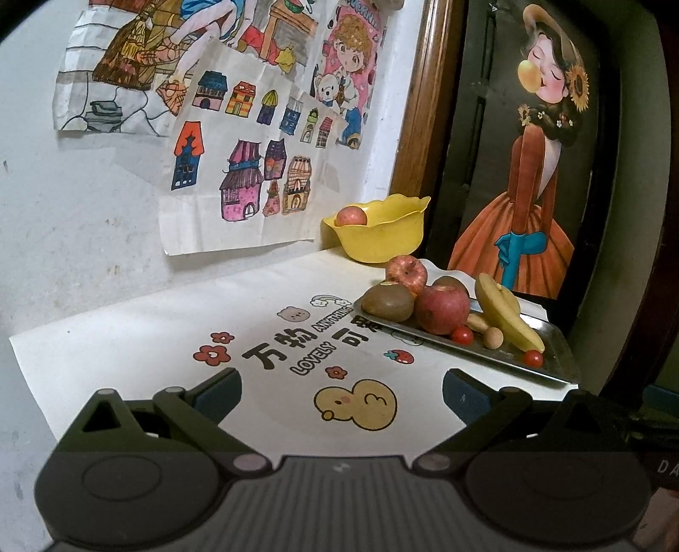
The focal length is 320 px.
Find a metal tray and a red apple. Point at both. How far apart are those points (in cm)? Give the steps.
Metal tray: at (559, 367), depth ~ 32.9 cm
Red apple: at (441, 307), depth ~ 34.5 cm
Offset in the image plane ~ 18.7 cm
Depth offset = 34.5 - 32.9 = 1.6 cm
Distance = sqrt(offset in the image plane**2 + depth offset**2) = sqrt(18.7**2 + 1.6**2) = 18.8 cm
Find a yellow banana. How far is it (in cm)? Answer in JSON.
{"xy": [498, 311], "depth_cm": 36.1}
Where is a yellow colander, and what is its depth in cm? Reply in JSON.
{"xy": [394, 230], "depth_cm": 54.9}
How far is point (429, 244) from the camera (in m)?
0.984
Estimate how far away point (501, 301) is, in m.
0.366
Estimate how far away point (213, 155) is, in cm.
33.1
